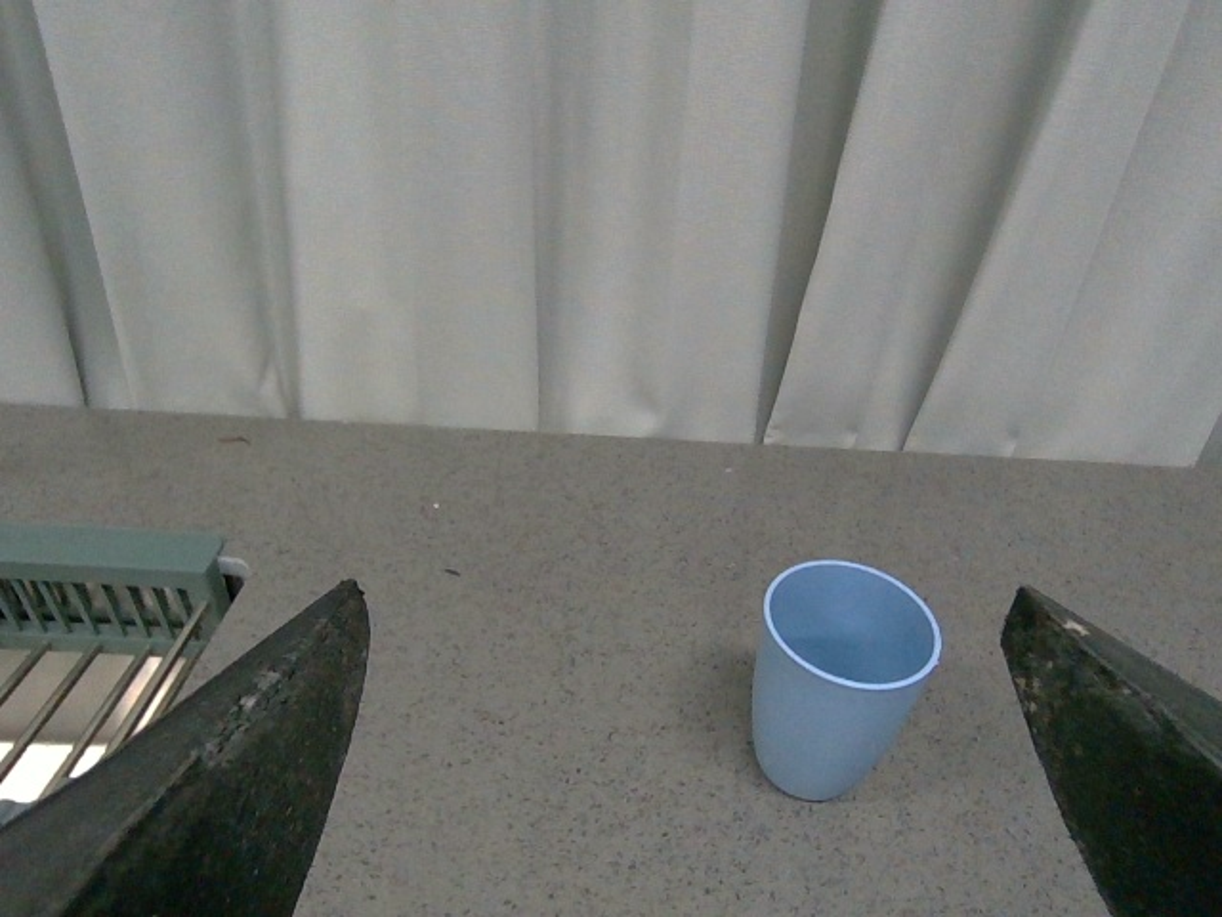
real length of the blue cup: 117 millimetres
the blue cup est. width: 74 millimetres
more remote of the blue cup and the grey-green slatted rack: the grey-green slatted rack
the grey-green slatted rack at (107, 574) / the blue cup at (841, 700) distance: 453 millimetres
